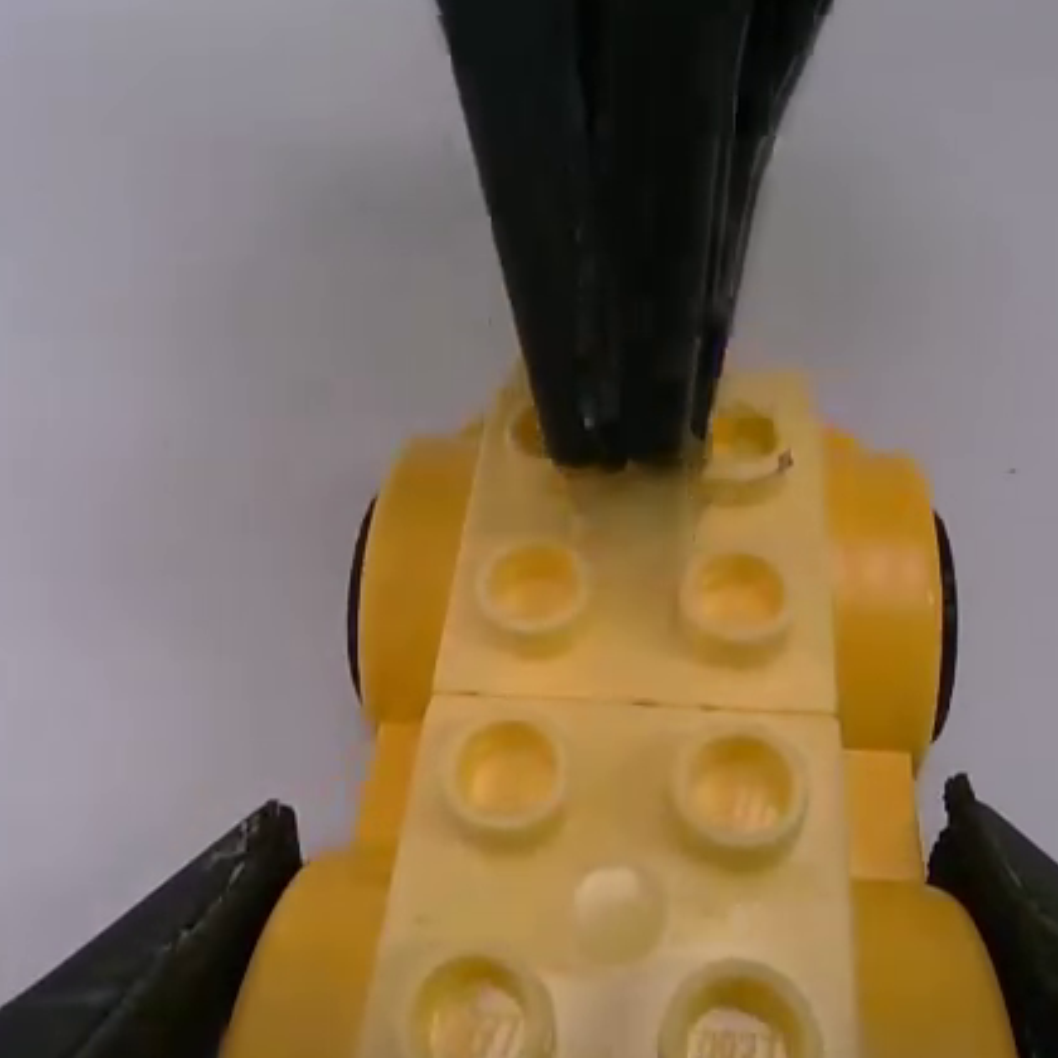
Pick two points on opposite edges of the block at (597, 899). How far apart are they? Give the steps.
Real size ≈ 3.2 cm
Endpoints: (389, 899), (850, 899)
Size in the image = 850 - 389 = 461 px
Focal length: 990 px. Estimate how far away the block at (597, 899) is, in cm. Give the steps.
Distance = focal length · real size / size in the image = 990 · 3.2 / 461 = 6.9 cm
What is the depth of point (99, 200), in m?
0.182
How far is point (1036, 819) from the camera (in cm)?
11.0
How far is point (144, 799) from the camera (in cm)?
11.4
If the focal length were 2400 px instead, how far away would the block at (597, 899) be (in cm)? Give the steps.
Distance = focal length · real size / size in the image = 2400 · 3.2 / 461 = 16.7 cm
